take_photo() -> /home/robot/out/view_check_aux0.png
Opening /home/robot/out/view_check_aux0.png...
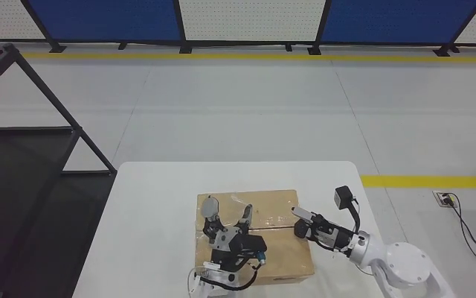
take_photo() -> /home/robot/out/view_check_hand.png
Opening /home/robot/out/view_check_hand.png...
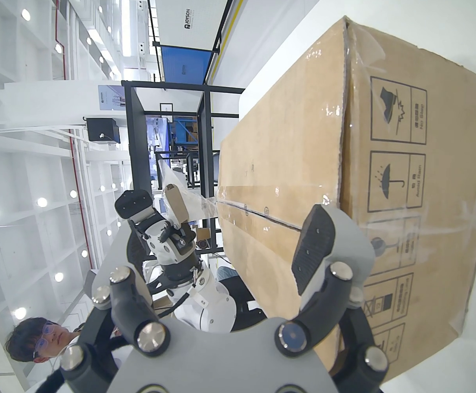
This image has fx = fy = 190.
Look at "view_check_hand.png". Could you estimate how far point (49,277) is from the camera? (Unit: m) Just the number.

3.27

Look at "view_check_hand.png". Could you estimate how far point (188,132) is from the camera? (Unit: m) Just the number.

3.51

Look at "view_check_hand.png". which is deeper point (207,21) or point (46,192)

point (46,192)

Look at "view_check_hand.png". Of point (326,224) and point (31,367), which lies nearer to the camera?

point (326,224)

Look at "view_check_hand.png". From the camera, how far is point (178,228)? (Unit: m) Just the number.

0.24

